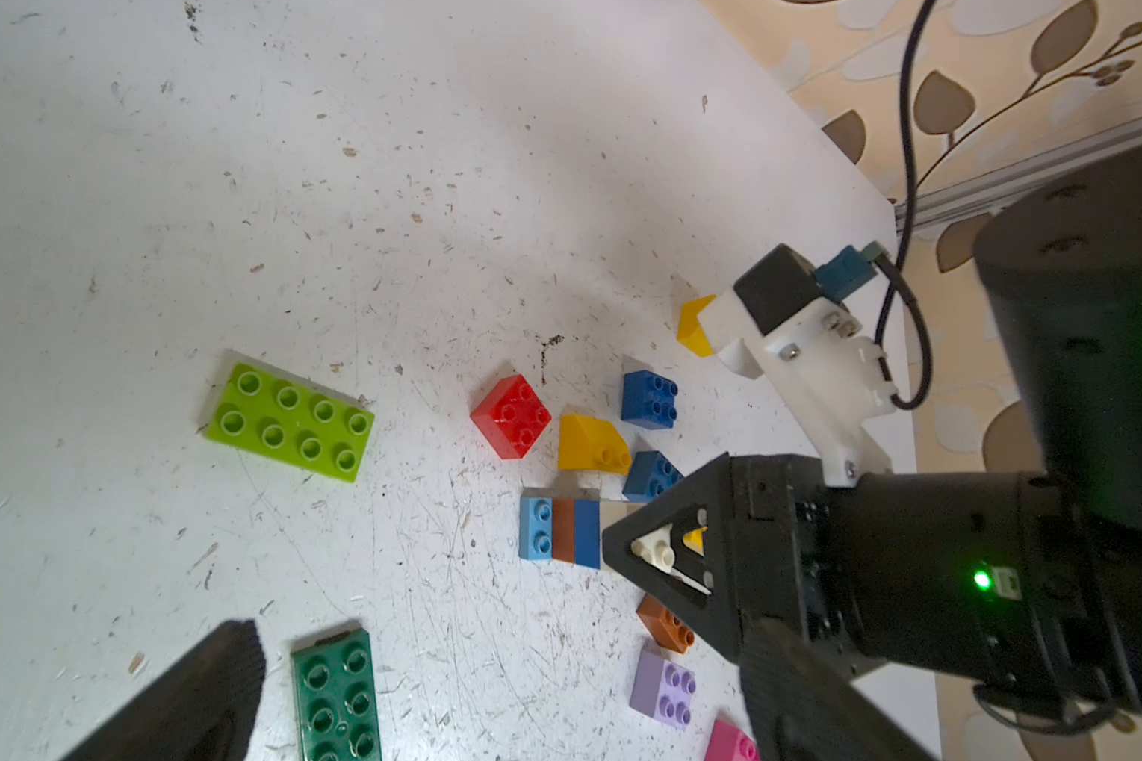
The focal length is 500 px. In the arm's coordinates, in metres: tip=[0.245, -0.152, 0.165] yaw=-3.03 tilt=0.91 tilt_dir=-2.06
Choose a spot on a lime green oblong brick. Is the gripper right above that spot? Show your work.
Lime green oblong brick: pixel (278, 420)
Spot straight below the gripper: (295, 565)
Gap right in the picture: about -0.015 m
Gap up in the picture: about 0.056 m
Picture right, in the arm's axes = (cos(yaw), sin(yaw)) = (cos(-3.03), sin(-3.03)) = (-0.994, -0.111)
Picture up, in the arm's axes = (-sin(yaw), cos(yaw)) = (0.111, -0.994)
Move = gap right * picture right + gap up * picture up = -0.015 * (-0.994, -0.111) + 0.056 * (0.111, -0.994) = (0.021, -0.054) m
New position = tip + move = (0.245, -0.152) + (0.021, -0.054) = (0.266, -0.206) m
Distance to move = sqrt(0.021^2 + (-0.054)^2) = 0.058 m
Lined up (within 0.02 m)? 0.058 >= 0.02, so no
